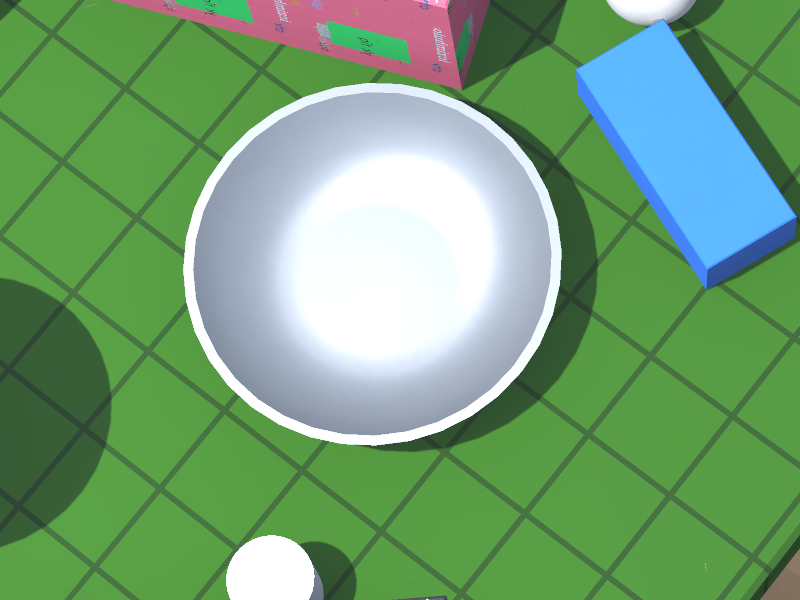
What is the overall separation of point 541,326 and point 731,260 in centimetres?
6.1

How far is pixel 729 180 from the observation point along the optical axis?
895 millimetres

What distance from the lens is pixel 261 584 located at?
869mm

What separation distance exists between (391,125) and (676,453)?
0.132 m

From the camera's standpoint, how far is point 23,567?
902mm

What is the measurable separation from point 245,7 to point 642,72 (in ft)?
0.404

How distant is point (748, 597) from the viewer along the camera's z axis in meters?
0.882

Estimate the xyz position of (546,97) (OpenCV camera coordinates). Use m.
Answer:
(0.045, -0.063, 0.931)

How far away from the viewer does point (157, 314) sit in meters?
0.922

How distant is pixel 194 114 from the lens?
0.939 m

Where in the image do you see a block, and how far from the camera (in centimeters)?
[685,154], 89.9 centimeters

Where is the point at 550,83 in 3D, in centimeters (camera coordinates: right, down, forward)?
(4.7, -6.7, 93.2)

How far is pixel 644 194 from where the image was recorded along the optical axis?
0.918 metres

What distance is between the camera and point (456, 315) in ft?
2.983

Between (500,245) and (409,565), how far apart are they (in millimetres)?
101
